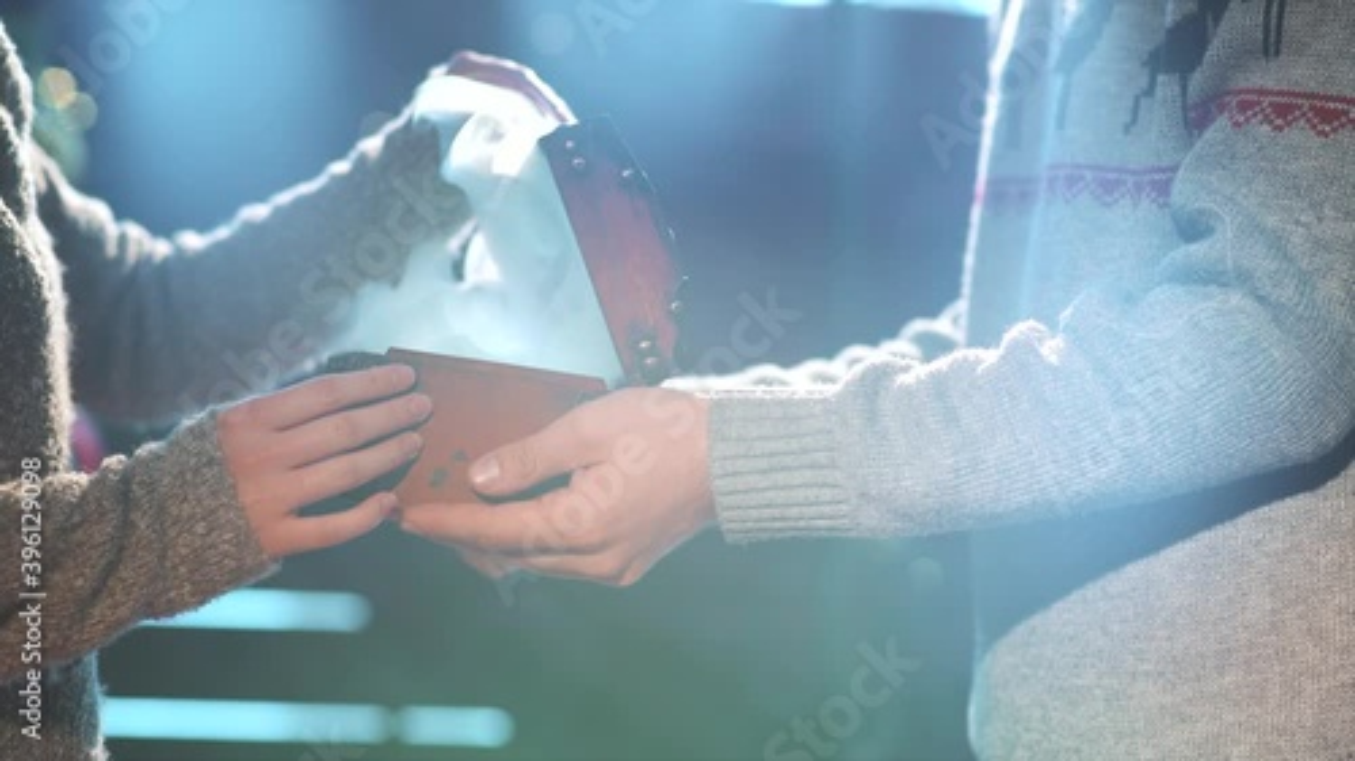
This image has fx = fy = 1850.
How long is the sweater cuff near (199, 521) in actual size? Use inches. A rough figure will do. The object referred to as the sweater cuff near (199, 521) is roughly 4 inches long.
